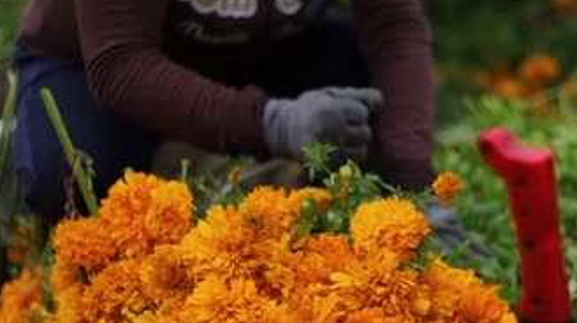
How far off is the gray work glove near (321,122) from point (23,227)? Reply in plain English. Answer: Straight-line distance, point (23,227) to the gray work glove near (321,122): 1.2 feet.
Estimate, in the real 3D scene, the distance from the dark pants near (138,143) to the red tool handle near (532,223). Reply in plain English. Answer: distance from the dark pants near (138,143) to the red tool handle near (532,223) is roughly 2.0 feet
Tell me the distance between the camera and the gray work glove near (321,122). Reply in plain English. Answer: Measured from the camera, the gray work glove near (321,122) is 4.5 feet away.
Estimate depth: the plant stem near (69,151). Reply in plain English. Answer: Looking through the camera, the plant stem near (69,151) is about 4.5 feet away.
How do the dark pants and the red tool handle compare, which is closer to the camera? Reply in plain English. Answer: Of the dark pants and the red tool handle, the one in front from the camera's view is the red tool handle.
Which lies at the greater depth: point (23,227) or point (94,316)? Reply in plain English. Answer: Of point (23,227) and point (94,316), the one farther from the camera is point (23,227).
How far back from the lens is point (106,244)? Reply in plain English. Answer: The distance between the lens and point (106,244) is 4.1 feet.
